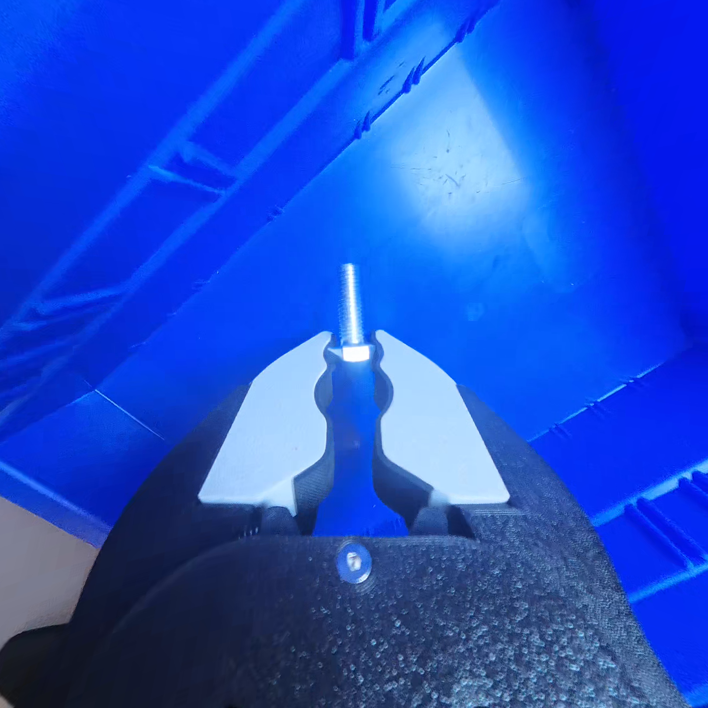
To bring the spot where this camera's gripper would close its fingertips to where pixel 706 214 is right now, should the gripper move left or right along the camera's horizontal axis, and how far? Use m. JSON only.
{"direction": "right", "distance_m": 0.141}

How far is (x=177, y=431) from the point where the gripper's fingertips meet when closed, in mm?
116

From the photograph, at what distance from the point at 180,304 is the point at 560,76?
0.182 meters

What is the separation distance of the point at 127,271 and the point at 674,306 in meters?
0.235

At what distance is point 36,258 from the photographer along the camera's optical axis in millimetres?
55

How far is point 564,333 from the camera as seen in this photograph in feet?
0.503

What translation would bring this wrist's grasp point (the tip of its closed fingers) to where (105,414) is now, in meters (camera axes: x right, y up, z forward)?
(-0.128, -0.039, 0.009)

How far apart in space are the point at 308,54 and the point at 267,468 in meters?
0.089

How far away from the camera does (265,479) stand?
0.067m

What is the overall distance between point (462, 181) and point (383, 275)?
50mm

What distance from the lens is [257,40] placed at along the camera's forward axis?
49mm

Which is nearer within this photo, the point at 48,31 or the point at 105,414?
the point at 48,31

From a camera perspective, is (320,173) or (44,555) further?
(44,555)

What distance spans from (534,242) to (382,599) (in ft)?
0.488

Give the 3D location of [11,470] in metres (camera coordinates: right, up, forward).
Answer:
(-0.131, -0.045, 0.114)

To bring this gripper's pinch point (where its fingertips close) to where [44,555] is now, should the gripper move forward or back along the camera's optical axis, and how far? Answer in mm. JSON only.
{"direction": "forward", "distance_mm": 59}

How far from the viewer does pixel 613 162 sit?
12.4 cm

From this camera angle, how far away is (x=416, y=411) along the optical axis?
85mm

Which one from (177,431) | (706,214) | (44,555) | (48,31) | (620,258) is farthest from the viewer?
(44,555)

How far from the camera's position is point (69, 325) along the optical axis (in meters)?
0.084

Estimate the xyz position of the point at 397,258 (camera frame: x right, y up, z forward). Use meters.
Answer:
(0.020, 0.044, 0.136)

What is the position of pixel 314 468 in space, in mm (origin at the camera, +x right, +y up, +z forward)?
(-9, -27, 69)

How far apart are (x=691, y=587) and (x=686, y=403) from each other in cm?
7.9

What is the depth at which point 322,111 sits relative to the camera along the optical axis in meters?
0.084

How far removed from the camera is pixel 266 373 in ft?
0.327

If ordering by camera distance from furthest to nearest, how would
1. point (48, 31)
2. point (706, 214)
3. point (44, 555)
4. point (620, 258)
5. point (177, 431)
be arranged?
point (44, 555), point (177, 431), point (620, 258), point (706, 214), point (48, 31)
